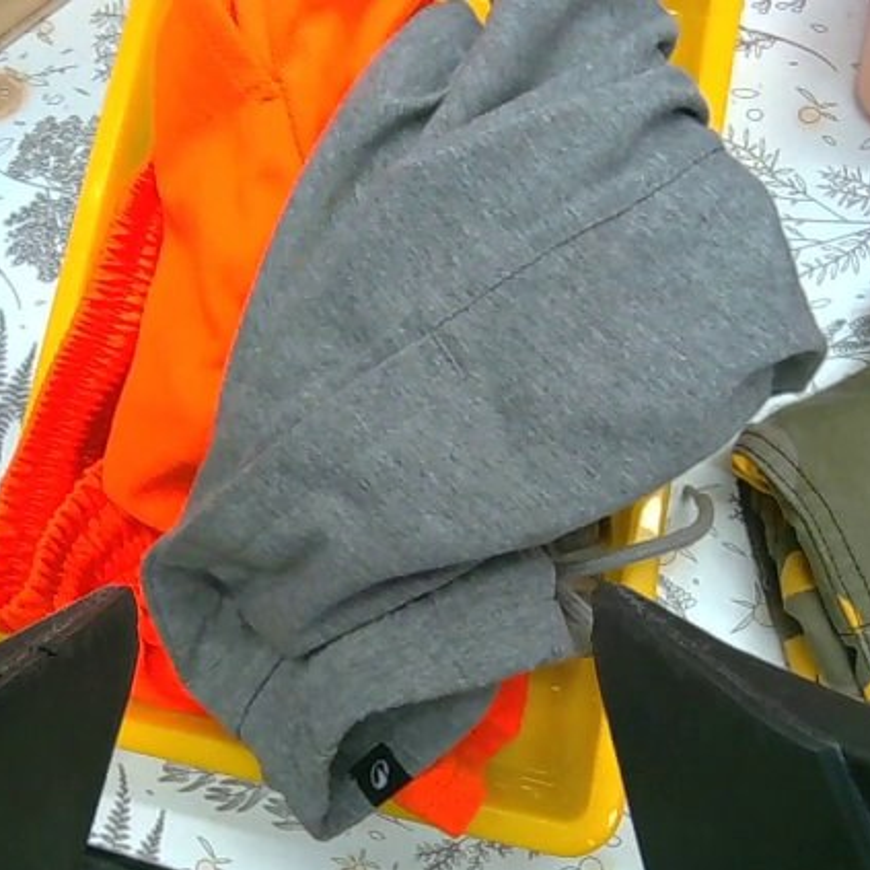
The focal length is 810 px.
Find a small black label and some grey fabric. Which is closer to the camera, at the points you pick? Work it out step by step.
Small black label: at (377, 772), depth: about 26.2 cm
Grey fabric: at (527, 299), depth: about 21.5 cm
Compare the depths: 21.5 < 26.2
Closer: grey fabric
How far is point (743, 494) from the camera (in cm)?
32.9
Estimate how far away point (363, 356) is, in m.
0.231
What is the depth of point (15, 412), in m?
0.393
